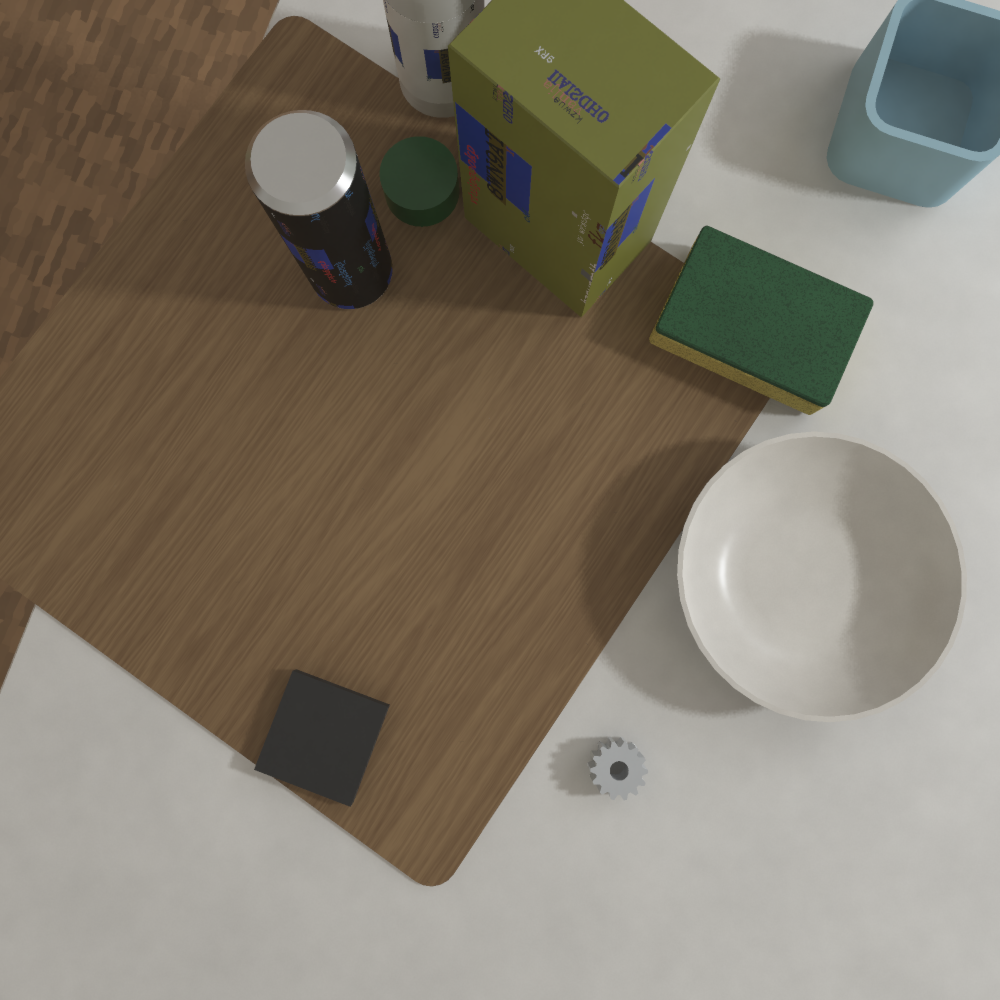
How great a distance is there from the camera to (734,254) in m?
0.48

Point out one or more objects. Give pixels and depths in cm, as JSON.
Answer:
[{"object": "can", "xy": [321, 206], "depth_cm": 37.2}, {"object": "box", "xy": [572, 134], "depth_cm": 34.1}]

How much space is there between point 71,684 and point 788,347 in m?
0.48

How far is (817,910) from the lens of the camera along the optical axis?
0.46 meters

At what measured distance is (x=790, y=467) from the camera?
0.47m

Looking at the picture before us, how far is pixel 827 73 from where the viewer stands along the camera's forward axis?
0.52m

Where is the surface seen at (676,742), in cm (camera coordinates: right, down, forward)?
(10.6, 14.5, 47.3)

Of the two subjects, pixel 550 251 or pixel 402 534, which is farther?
pixel 402 534

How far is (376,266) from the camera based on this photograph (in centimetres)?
46.2

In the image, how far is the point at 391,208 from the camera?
50.2cm

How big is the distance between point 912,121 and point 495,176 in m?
0.30

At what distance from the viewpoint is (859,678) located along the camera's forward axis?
45.9 cm

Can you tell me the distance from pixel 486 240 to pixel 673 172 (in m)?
0.14

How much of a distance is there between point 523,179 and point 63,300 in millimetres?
310

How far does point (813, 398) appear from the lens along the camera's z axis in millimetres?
466

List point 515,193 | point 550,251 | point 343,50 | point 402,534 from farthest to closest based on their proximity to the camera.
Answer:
point 343,50, point 402,534, point 550,251, point 515,193

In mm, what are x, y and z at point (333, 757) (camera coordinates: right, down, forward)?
(-97, 151, 462)

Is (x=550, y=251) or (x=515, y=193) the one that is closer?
(x=515, y=193)
